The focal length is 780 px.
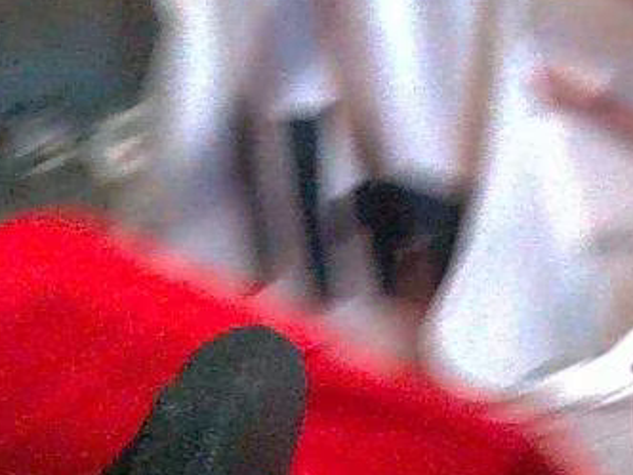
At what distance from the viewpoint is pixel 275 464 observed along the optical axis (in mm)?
78

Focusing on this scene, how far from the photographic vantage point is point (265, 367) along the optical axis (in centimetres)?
8.5

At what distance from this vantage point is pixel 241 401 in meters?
0.08

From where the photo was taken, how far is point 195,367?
0.285ft

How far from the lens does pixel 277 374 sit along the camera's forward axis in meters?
0.09
